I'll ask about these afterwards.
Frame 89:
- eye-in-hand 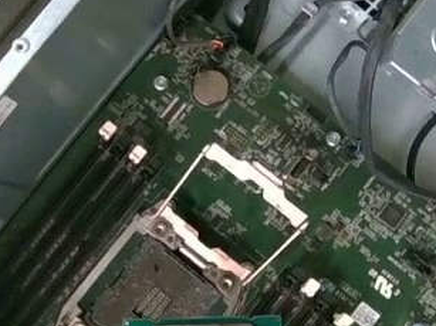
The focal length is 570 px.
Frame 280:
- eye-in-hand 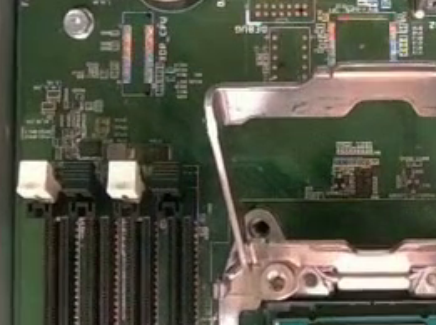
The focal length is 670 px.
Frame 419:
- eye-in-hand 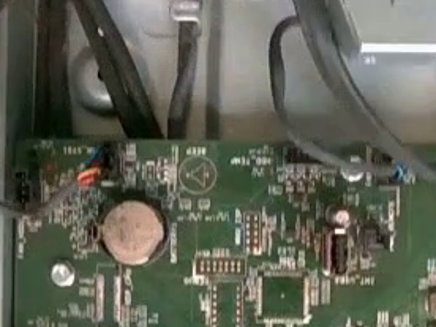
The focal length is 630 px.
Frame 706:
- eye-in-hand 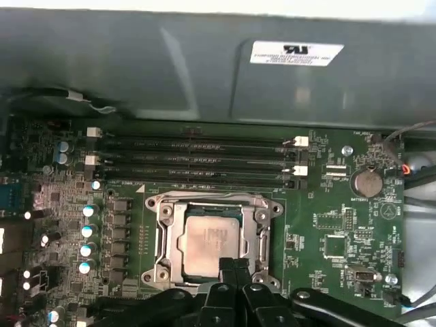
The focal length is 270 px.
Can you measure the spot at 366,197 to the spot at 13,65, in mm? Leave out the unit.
233
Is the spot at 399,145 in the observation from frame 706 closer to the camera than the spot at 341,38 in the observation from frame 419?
no
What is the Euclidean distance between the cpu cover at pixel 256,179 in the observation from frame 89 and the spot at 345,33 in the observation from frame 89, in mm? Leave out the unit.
105
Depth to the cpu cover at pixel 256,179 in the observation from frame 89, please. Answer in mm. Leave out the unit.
315
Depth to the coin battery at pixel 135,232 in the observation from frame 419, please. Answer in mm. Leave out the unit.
200
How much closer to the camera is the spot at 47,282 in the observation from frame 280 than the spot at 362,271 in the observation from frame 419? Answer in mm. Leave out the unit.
27
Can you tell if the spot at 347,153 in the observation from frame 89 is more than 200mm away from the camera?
yes
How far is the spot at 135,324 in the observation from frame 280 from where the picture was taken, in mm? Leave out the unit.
170
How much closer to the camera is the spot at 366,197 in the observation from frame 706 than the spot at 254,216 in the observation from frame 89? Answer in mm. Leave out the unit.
111
